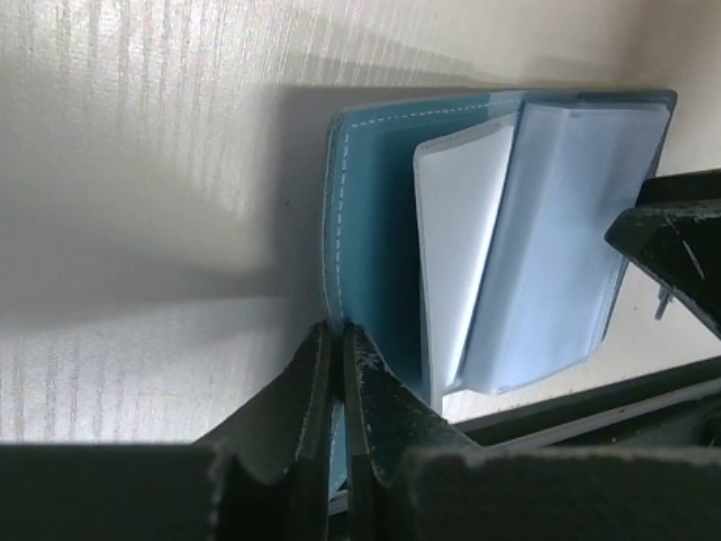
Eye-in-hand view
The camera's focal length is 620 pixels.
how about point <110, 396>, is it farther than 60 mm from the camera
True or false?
true
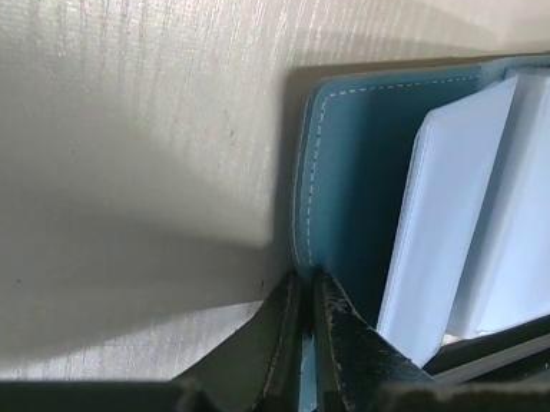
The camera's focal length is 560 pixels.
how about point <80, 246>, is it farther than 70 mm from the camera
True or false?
true
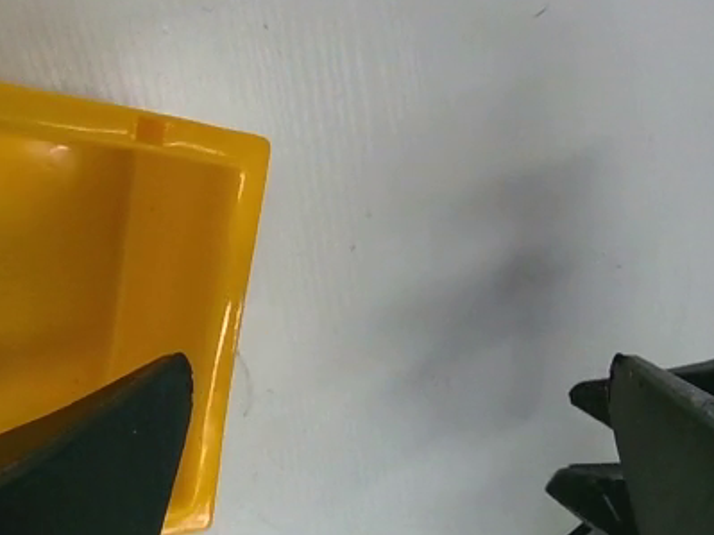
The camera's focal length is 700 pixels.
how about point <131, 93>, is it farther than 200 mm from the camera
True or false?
true
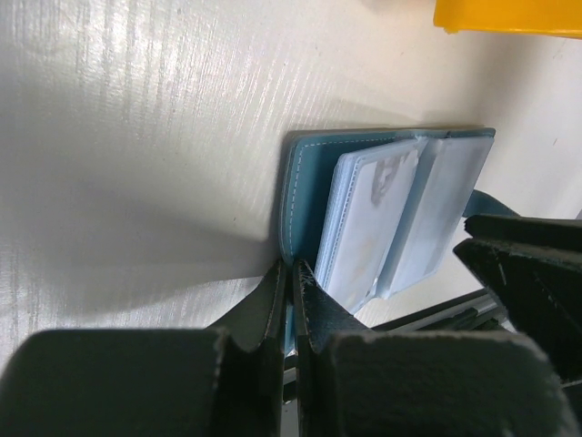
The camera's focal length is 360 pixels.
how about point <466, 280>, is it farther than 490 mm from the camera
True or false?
false
